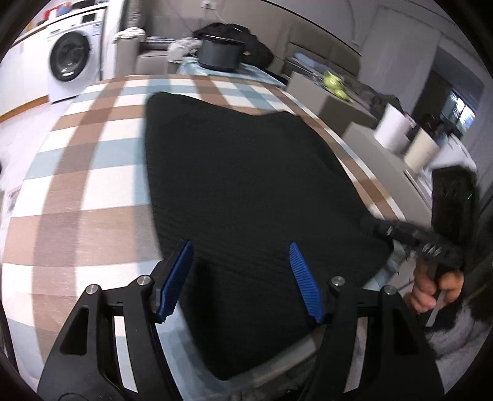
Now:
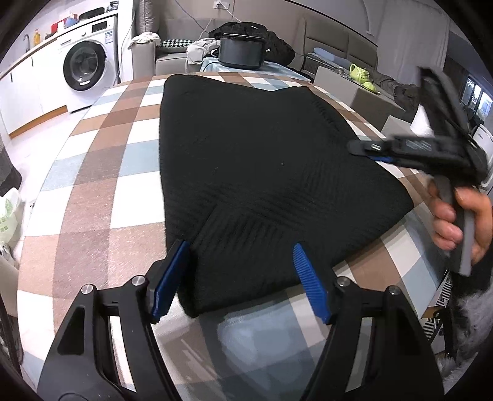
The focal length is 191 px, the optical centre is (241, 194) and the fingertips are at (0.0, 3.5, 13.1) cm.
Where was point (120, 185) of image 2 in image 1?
[96, 176]
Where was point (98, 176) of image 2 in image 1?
[76, 168]
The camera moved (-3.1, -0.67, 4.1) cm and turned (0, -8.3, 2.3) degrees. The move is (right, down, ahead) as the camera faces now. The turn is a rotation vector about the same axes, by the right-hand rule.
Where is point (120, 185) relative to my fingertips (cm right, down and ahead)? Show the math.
In image 1: (96, 176)
Lens distortion: too large to triangulate
Depth by eye ≈ 16.4 cm
Right of the camera ≈ -12.2 cm
Down from the camera ≈ -0.9 cm
Offset = (right, down, depth) − fingertips = (-12.2, -0.9, 16.4) − (0.0, 3.5, 13.1) = (-12.2, -4.4, 3.3) cm
Between the fingers? no
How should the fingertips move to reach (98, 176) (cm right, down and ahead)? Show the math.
In image 1: (76, 168)
Lens distortion: too large to triangulate
Depth by eye ≈ 16.7 cm
Right of the camera ≈ -16.0 cm
Down from the camera ≈ -2.0 cm
Offset = (right, down, depth) − fingertips = (-16.0, -2.0, 16.7) − (0.0, 3.5, 13.1) = (-16.0, -5.5, 3.6) cm
Between the fingers? no
